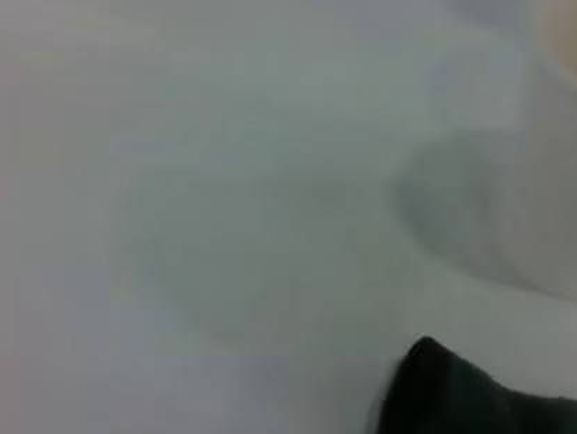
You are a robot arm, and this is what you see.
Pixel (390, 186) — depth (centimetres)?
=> about 29.1 cm
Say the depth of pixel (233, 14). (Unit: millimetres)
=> about 341 mm
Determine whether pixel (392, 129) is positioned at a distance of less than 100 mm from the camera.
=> no
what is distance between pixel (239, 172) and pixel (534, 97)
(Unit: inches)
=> about 4.1 in
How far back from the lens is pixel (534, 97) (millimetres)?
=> about 224 mm
